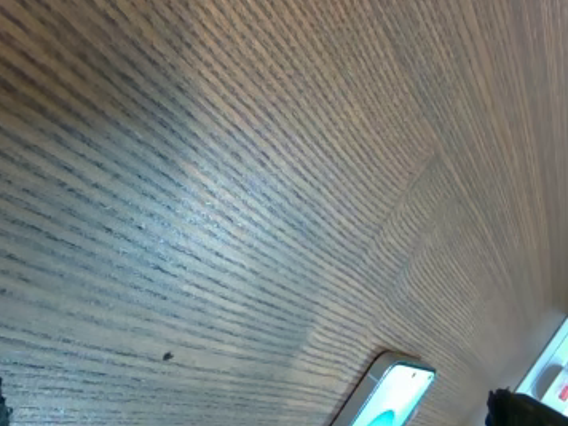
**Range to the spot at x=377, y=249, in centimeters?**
approx. 17.9 centimeters

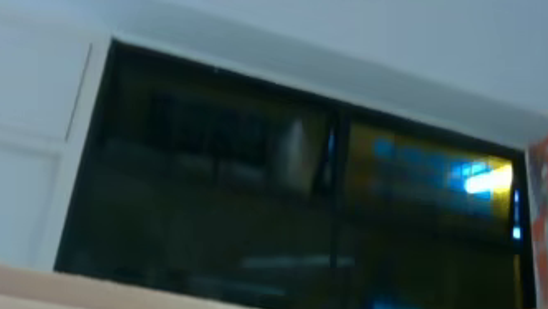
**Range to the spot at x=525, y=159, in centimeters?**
approx. 311.1 centimeters

